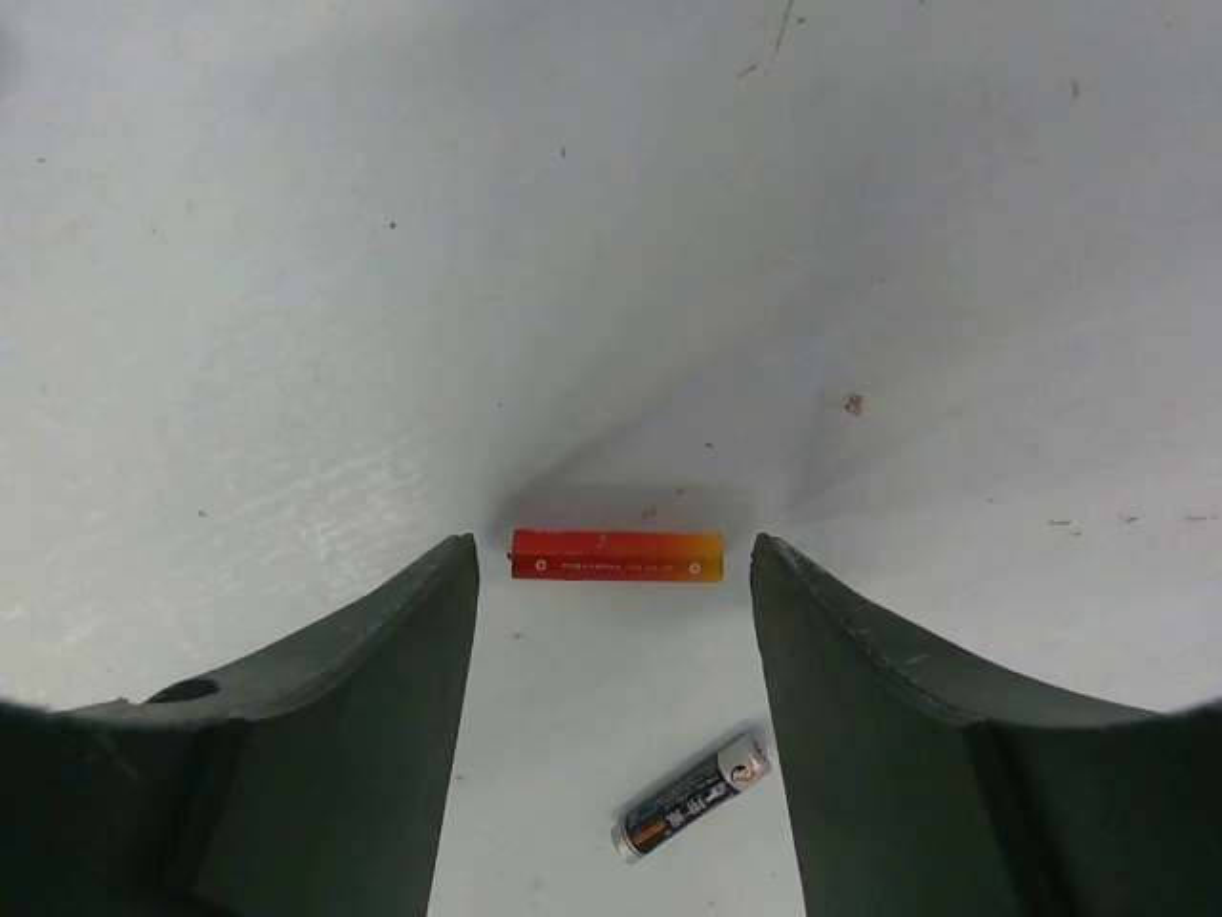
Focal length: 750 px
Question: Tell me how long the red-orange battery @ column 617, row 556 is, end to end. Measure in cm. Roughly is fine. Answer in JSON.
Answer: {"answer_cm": 4}

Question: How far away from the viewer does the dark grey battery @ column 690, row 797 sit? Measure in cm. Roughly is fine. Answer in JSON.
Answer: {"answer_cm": 17}

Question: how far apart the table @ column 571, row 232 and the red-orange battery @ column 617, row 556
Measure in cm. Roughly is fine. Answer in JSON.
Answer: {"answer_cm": 6}

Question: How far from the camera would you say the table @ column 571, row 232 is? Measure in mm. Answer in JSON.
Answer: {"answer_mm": 137}

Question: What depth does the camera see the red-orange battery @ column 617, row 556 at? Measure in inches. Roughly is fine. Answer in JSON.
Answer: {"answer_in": 6}

